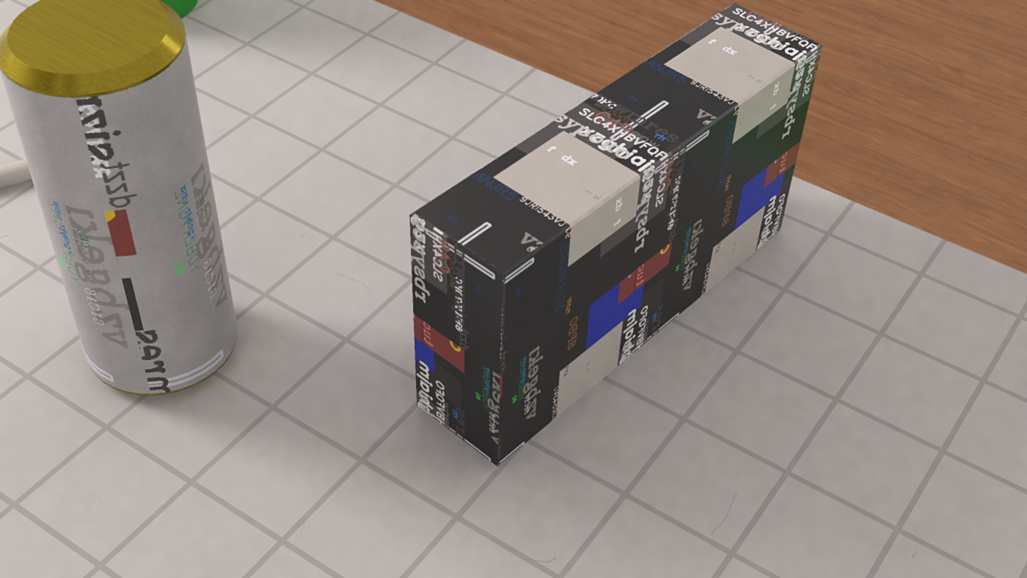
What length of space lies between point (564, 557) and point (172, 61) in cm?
19.1

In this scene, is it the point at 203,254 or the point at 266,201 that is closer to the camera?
the point at 203,254

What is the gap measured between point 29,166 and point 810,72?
0.865ft

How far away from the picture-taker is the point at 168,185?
39.3cm

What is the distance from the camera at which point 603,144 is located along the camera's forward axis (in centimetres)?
41.6

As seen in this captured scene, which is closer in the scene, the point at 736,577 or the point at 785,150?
the point at 736,577

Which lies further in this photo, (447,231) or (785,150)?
(785,150)

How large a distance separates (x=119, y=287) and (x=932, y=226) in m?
1.54

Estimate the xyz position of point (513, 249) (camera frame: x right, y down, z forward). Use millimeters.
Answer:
(0, -11, 380)

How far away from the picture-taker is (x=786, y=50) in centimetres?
45.6

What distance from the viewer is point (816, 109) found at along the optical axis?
6.455ft

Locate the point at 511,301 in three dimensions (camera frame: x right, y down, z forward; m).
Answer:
(-0.001, 0.004, 0.384)

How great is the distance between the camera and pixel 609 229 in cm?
40.8

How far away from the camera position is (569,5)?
2154 mm

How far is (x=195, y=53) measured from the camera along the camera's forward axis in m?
0.60

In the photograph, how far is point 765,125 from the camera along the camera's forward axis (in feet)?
1.50

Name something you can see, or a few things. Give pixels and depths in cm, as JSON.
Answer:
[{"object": "box", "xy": [604, 227], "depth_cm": 40.4}]

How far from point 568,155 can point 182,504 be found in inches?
6.57
